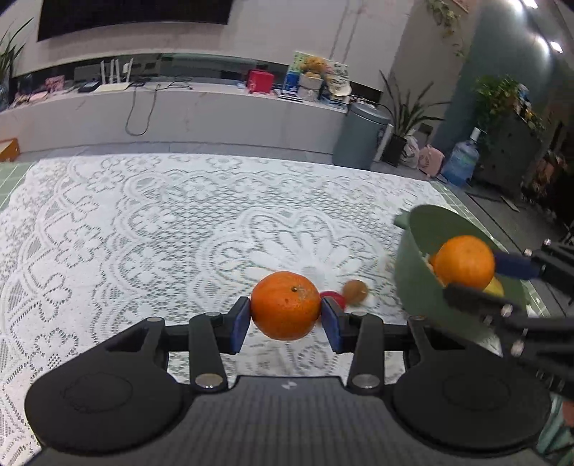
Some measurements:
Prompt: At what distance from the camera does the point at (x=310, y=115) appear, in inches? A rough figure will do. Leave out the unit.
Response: 58

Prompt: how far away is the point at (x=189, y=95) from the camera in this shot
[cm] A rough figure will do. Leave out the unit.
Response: 119

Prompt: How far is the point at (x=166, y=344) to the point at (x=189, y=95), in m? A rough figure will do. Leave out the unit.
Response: 1.44

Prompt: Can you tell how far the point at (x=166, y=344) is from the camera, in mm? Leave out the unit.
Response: 86

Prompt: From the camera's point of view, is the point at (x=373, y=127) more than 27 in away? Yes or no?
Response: Yes

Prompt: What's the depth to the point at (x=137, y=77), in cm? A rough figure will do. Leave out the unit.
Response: 118

